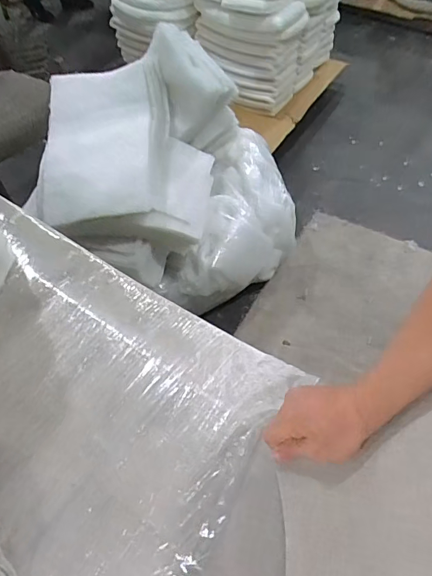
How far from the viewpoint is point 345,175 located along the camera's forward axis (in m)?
1.901

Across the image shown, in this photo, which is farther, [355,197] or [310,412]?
[355,197]

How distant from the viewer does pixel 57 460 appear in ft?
1.771

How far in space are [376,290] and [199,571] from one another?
1267 millimetres

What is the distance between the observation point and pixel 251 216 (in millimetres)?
1345

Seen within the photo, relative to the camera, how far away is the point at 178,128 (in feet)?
4.119

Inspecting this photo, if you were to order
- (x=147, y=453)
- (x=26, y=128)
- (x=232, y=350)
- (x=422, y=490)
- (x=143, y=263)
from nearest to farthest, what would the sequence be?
(x=422, y=490), (x=147, y=453), (x=232, y=350), (x=143, y=263), (x=26, y=128)

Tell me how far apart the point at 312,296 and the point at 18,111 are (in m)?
1.215

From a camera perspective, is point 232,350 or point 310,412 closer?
point 310,412

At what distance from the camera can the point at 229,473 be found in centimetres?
51.5

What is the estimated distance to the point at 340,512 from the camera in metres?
0.442

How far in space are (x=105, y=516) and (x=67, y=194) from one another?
0.808 m

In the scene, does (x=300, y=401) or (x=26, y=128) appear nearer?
(x=300, y=401)

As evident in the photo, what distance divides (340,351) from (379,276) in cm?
35.6

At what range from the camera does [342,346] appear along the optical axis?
1439 mm

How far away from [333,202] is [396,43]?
1.347 metres

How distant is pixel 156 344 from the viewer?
626 millimetres

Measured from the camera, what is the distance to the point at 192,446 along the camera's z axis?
535mm

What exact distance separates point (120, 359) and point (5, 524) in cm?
23.6

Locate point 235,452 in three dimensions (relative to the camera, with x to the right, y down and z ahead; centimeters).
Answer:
(2.4, 20.5, 52.8)

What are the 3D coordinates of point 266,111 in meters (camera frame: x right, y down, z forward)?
(0.226, -0.786, 1.888)

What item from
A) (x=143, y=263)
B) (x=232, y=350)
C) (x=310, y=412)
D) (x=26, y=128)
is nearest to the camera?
(x=310, y=412)

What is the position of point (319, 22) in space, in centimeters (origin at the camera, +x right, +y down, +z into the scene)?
(45.7, -117.7, 187.8)
